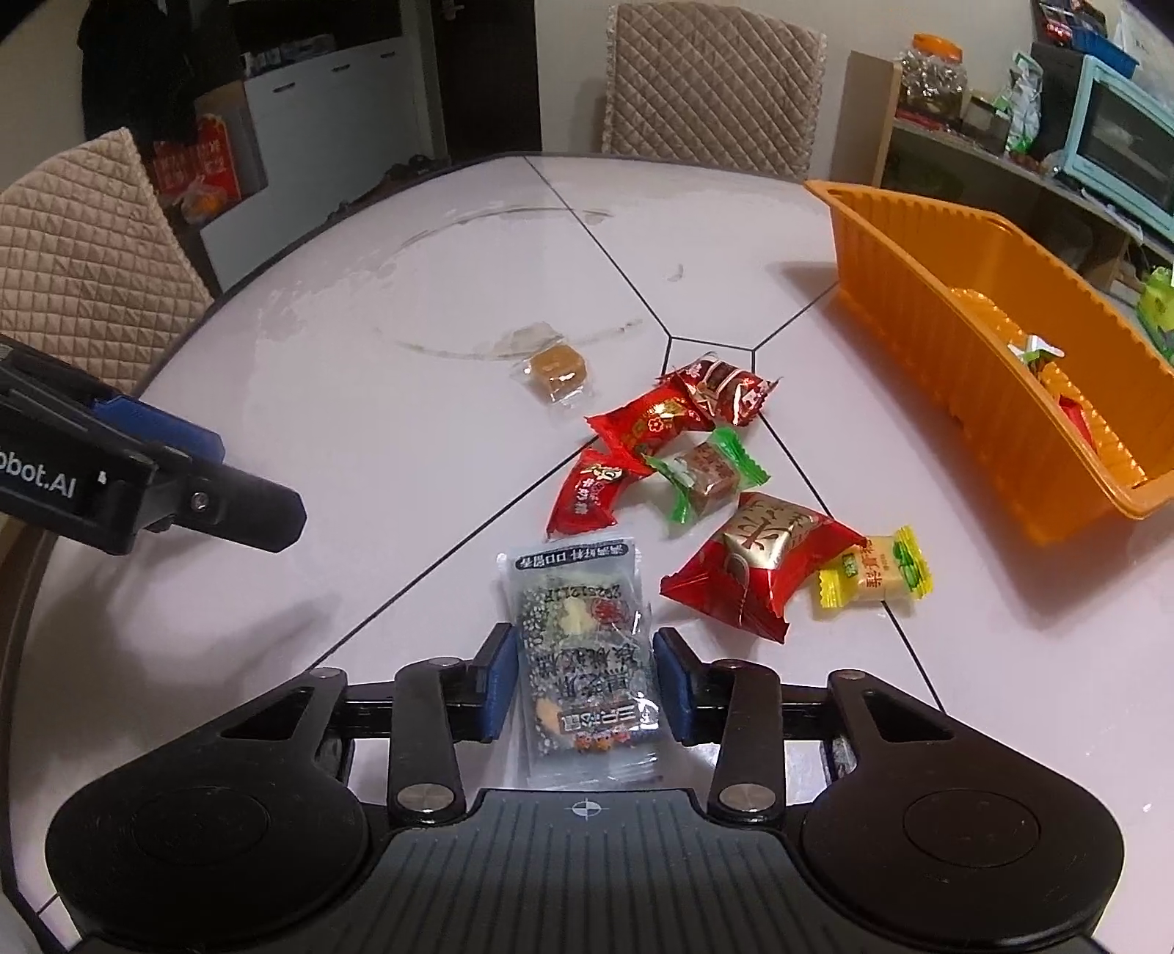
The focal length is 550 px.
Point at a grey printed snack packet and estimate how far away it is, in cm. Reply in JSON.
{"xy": [580, 646], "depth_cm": 13.6}
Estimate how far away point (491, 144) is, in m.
2.516
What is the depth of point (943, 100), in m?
0.692
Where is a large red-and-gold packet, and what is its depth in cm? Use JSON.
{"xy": [764, 566], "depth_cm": 15.4}
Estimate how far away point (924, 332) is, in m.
0.238
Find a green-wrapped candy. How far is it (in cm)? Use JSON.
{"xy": [705, 478], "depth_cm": 20.0}
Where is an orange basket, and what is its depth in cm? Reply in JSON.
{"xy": [976, 353], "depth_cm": 19.8}
